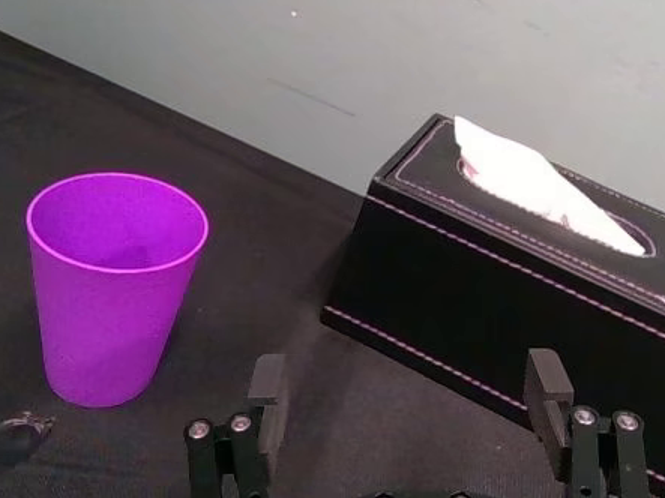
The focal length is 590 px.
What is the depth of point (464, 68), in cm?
65.2
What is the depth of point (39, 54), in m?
0.49
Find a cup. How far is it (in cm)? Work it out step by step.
Position in the image: (117, 237)
Edge pixels: (110, 172), (138, 394)
Size in the image = √((138 − 110)² + (394 − 172)²) = 224 px
Actual size ≈ 9.4 cm
Distance = focal length × actual size ÷ size in the image = 590 × 9.4 ÷ 224 = 24.8 cm
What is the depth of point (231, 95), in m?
0.77
